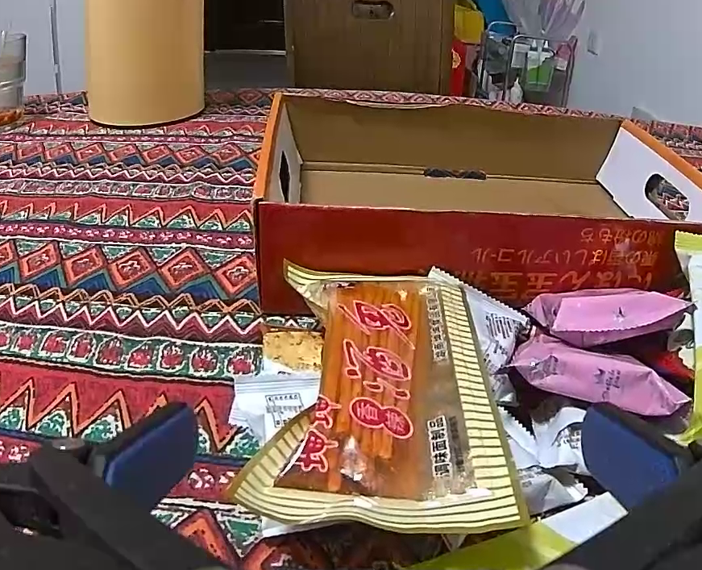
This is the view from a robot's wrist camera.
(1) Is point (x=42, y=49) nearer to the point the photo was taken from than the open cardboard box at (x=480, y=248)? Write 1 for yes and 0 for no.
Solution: 0
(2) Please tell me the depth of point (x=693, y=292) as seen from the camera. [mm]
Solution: 271 mm.
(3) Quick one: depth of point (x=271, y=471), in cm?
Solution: 20.3 cm.
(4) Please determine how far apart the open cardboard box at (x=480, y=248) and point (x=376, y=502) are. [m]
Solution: 0.175 m.
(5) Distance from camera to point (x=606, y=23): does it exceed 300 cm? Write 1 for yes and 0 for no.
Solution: 0
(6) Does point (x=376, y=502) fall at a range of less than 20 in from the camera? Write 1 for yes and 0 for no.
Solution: 1
